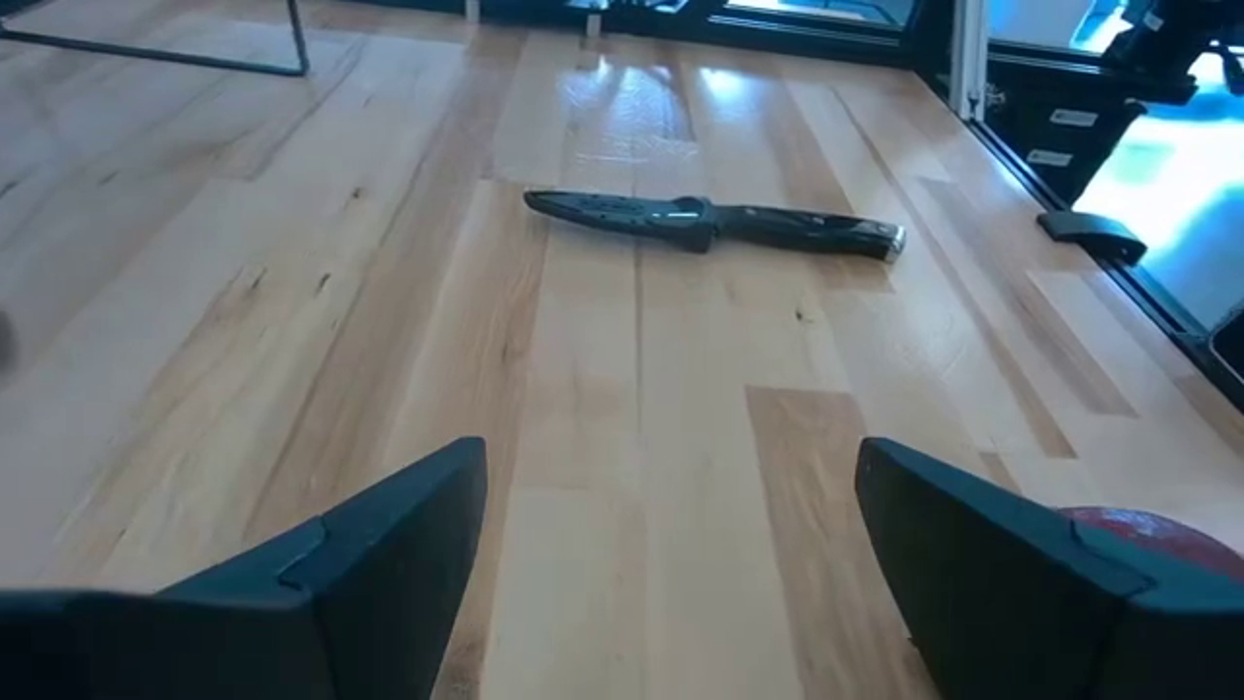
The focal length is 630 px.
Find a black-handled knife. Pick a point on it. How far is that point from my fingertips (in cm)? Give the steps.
Where the fingertips would meet: at (684, 467), depth ≈ 11.0 cm
Black-handled knife: at (685, 220), depth ≈ 31.6 cm
Ahead = object depth − fingertip depth = 31.6 − 11.0 = 20.6 cm
Right of the fingertips ≈ 1.9 cm
Down from the fingertips ≈ -8.7 cm
Distance = √(ahead² + right² + down²) = √(20.6² + 1.9² + (-8.7)²) = 22.4 cm
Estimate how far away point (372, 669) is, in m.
0.068
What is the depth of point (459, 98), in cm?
42.7
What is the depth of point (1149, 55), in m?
0.596
